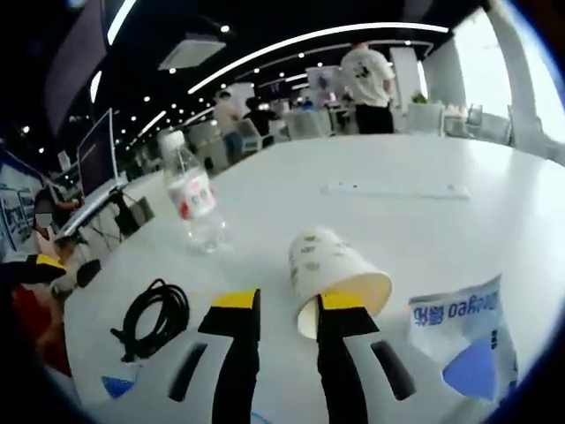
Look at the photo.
From the flat white strip @ (393, 190), how far is point (181, 185)?
A) 22.0 inches
B) 63.1 inches
C) 13.0 inches
D) 37.2 inches
C
Please tell me whether point (230, 129) or the flat white strip @ (393, 190) is farther from the camera.
A) the flat white strip @ (393, 190)
B) point (230, 129)
B
Which object, point (333, 101) or the paper cup @ (328, 263), has more distance to the camera?
A) the paper cup @ (328, 263)
B) point (333, 101)
B
From this vantage point, how far off is point (364, 331)?
A) 2.5 inches
B) 4.2 inches
A
Is point (199, 62) or point (321, 327) the nearer one?
A) point (199, 62)
B) point (321, 327)
B
